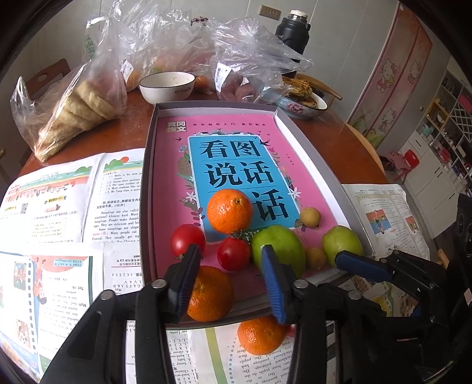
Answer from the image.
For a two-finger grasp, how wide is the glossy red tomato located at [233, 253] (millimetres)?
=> 27
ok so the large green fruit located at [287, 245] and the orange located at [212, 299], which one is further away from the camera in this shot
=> large green fruit
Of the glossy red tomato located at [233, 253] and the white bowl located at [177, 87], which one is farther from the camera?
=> white bowl
